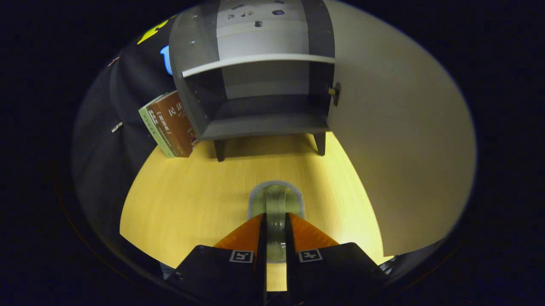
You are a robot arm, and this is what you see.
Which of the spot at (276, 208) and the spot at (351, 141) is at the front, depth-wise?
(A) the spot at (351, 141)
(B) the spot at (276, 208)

(B)

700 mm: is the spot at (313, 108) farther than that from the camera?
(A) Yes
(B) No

(B)

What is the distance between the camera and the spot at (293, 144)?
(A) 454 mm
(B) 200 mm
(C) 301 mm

(A)

